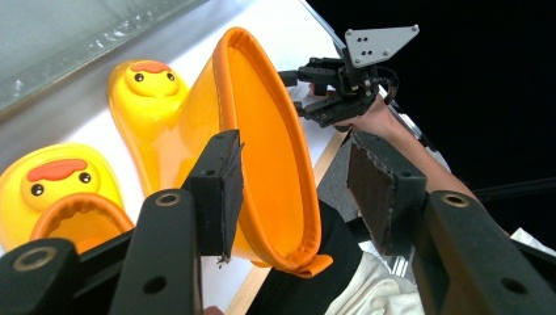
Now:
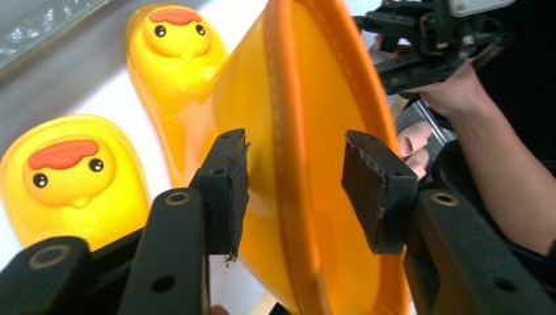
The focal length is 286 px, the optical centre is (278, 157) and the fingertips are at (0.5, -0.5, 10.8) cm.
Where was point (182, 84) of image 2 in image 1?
[156, 116]
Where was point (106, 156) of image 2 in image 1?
[93, 171]
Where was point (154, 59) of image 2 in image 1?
[133, 98]
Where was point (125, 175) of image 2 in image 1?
[108, 188]
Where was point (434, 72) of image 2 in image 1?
[352, 108]
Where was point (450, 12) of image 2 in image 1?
[352, 64]
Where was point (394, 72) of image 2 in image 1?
[324, 110]
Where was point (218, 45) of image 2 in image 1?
[184, 88]
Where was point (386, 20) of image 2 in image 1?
[314, 72]
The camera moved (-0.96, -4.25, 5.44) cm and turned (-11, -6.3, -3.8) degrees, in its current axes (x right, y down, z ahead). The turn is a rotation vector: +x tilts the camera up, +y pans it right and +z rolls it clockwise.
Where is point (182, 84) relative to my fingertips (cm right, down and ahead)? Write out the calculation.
Same point in image 1: (156, 116)
Lens distortion: small
Without the rotation = (156, 116) rotated by (11, 6.3, 3.8) degrees = (192, 53)
Shift in y = 53 − 84 = -31 px
Pixels from centre = 53 − 157 = -104 px
Depth = (focal length × move down − pixels from centre × move ahead) ÷ shift = (286 × (-4.25) − (-104) × 5.44) ÷ (-31) = (-1215.5 − (-565.76)) ÷ (-31) = -649.74 ÷ (-31) = 21.0 cm
Right of the camera = (x − centre x) × depth ÷ focal length = (182 − 278) × 21.0 ÷ 286 = -7.0 cm
Down from the camera = (y − centre y) × depth ÷ focal length = (84 − 157) × 21.0 ÷ 286 = -5.4 cm
From the fingertips = (right, down, depth) − fingertips = (-7.0, -5.4, 21.0) − (0.5, -0.5, 10.8) = (-7.5, -4.9, 10.2) cm
Between the fingers? no
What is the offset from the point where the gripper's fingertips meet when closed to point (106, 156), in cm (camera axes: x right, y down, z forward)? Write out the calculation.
Same point in image 1: (93, 171)
Lens distortion: small
Without the rotation = (93, 171) rotated by (11, 6.3, 3.8) degrees = (134, 106)
Shift in y = 106 − 156 = -50 px
Pixels from centre = 106 − 157 = -51 px
Depth = (focal length × move down − pixels from centre × move ahead) ÷ shift = (286 × (-4.25) − (-51) × 5.44) ÷ (-50) = (-1215.5 − (-277.44)) ÷ (-50) = -938.06 ÷ (-50) = 18.8 cm
Right of the camera = (x − centre x) × depth ÷ focal length = (106 − 278) × 18.8 ÷ 286 = -11.3 cm
Down from the camera = (y − centre y) × depth ÷ focal length = (156 − 157) × 18.8 ÷ 286 = -0.1 cm
From the fingertips = (right, down, depth) − fingertips = (-11.3, -0.1, 18.8) − (0.5, -0.5, 10.8) = (-11.8, 0.4, 8.0) cm
Between the fingers? no
